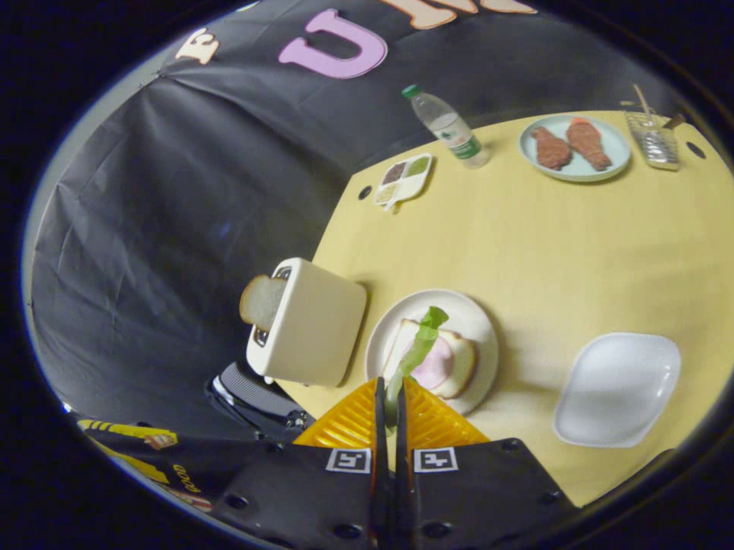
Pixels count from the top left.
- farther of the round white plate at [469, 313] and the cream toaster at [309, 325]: the cream toaster
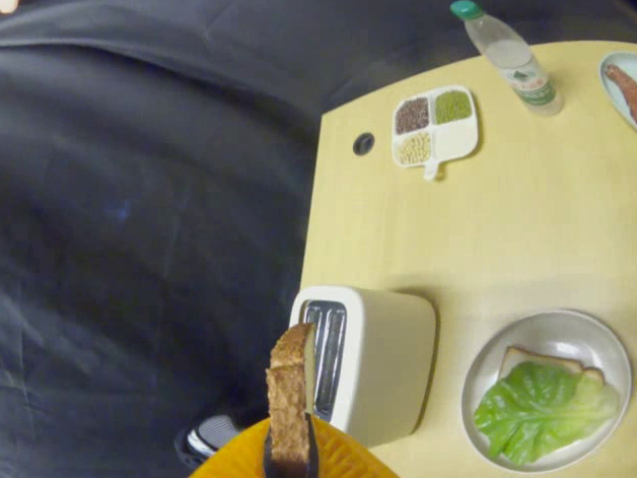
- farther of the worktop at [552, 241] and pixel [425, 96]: pixel [425, 96]
